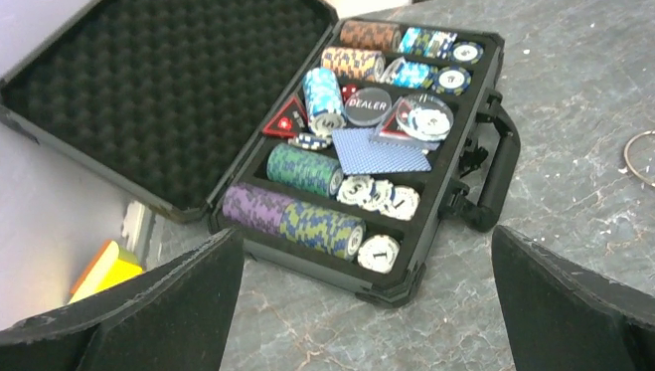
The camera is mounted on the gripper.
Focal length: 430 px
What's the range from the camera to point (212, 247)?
About 12.9 centimeters
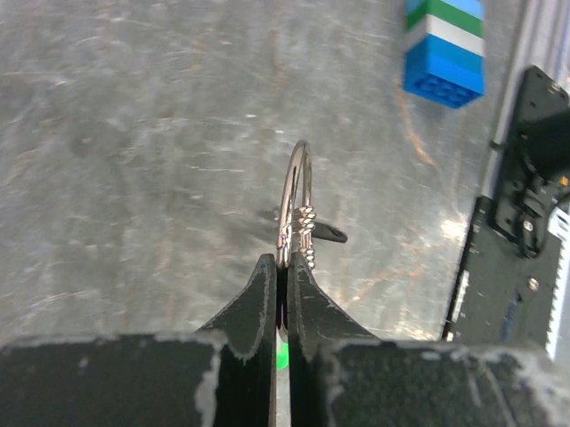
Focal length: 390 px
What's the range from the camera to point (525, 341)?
About 34.5 centimeters
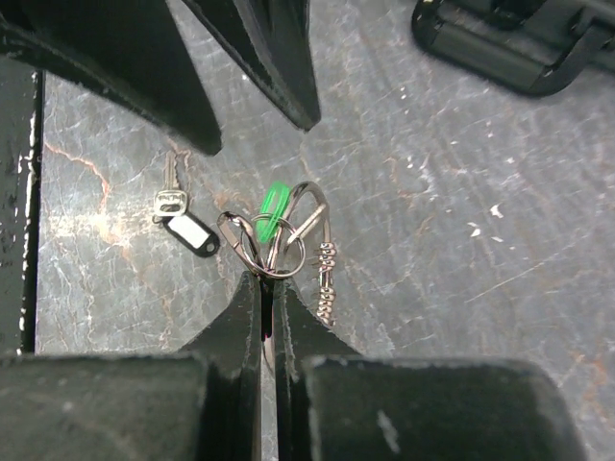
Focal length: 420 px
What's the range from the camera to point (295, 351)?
About 7.9 centimeters
